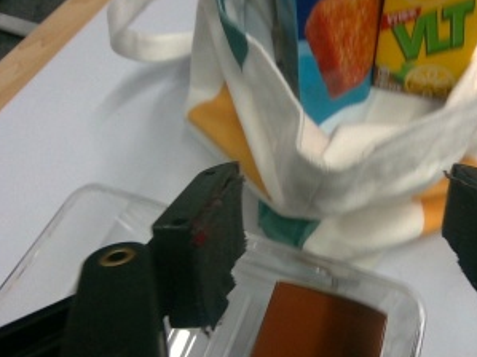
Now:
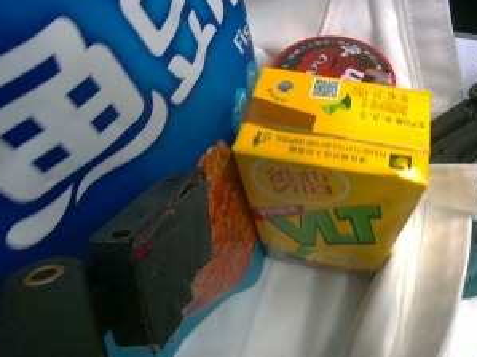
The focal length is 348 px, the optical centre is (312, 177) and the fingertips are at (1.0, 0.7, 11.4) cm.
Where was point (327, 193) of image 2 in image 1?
out of view
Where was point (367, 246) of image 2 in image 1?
[456, 50]
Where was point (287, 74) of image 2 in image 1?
out of view
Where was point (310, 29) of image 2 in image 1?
out of view
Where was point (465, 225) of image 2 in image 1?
out of view
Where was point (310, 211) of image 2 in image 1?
[424, 13]
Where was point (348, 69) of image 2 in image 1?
out of view
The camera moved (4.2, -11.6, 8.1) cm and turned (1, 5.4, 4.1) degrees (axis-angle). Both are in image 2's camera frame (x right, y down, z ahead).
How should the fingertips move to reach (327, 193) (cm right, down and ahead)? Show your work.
Same point in image 1: out of view, so can't triangulate
Depth: about 12.5 cm
Right of the camera = (x - centre x) * depth / focal length = (327 - 312) * 12.5 / 348 = 0.5 cm
Down from the camera = (y - centre y) * depth / focal length = (193 - 177) * 12.5 / 348 = 0.6 cm
Offset = (right, down, depth) - fingertips = (0.5, 0.6, 12.5) - (1.0, 0.7, 11.4) = (-0.5, -0.1, 1.1) cm
Between the fingers? maybe
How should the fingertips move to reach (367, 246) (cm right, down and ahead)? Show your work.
Same point in image 1: (456, 50)
Lens distortion: small
With the camera's turn undone = (456, 50) rotated by (-1, -5.4, -4.1) degrees = (409, 52)
Parallax in y = 52 - 246 = -194 px
Pixels from centre = 52 - 177 = -125 px
Depth = (focal length * move down - pixels from centre * move ahead) / parallax = (348 * (-11.6) - (-125) * 8.1) / (-194) = (-4036.8 - (-1012.5)) / (-194) = -3024.3 / (-194) = 15.6 cm
Right of the camera = (x - centre x) * depth / focal length = (367 - 312) * 15.6 / 348 = 2.5 cm
Down from the camera = (y - centre y) * depth / focal length = (246 - 177) * 15.6 / 348 = 3.1 cm
Offset = (right, down, depth) - fingertips = (2.5, 3.1, 15.6) - (1.0, 0.7, 11.4) = (1.5, 2.4, 4.2) cm
Between the fingers? no
